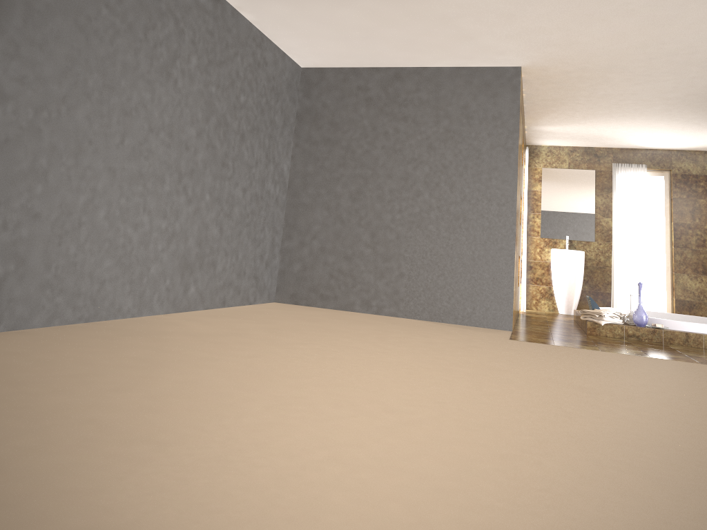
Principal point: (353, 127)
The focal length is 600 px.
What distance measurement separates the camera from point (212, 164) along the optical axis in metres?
4.82

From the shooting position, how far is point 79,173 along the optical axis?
135 inches

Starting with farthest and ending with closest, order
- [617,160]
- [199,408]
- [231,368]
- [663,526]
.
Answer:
[617,160] → [231,368] → [199,408] → [663,526]

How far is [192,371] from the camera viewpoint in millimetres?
2455

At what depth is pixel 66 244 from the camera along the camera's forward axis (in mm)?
3339

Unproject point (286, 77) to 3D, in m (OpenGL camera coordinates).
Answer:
(-0.70, 0.52, -6.17)

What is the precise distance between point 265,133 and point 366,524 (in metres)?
4.68

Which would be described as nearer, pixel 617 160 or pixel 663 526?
pixel 663 526

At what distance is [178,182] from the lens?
4365 millimetres

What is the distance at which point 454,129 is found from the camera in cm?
593

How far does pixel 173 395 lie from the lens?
2046 millimetres

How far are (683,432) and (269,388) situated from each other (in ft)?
5.09

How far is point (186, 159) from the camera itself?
175 inches

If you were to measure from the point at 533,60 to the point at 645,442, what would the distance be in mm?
4111

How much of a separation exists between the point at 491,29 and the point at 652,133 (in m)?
4.21

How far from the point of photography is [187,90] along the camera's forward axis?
445 cm

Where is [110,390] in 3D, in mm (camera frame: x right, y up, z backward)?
(-832, -898, -2040)

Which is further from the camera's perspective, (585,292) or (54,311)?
(585,292)

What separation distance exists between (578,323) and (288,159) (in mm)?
3752

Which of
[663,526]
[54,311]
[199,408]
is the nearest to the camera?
[663,526]

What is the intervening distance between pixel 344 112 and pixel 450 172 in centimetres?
129

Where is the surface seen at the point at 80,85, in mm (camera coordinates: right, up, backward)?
(-1560, 239, -3408)
